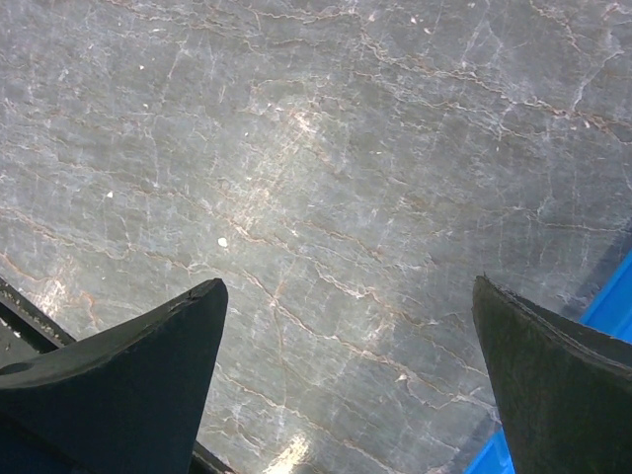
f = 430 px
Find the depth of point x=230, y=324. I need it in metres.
The z-distance from the camera to point x=230, y=324 is 0.322 meters.
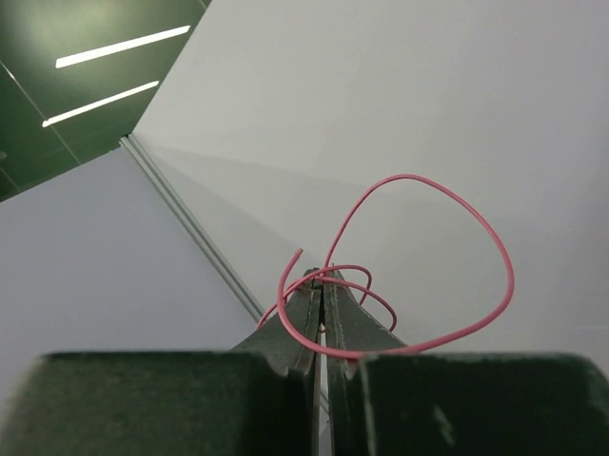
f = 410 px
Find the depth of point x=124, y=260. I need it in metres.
The z-distance from the camera to point x=124, y=260 is 1.029 meters.
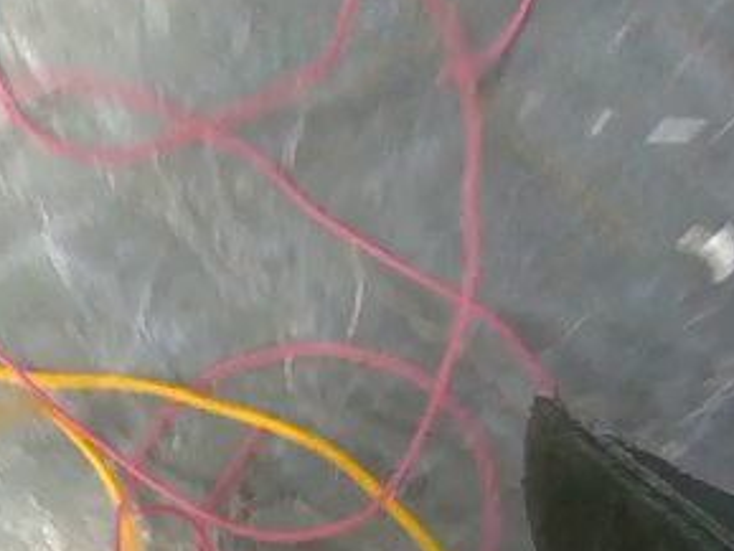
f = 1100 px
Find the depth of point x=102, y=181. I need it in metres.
The z-distance from the camera to point x=102, y=181 is 0.199 meters.
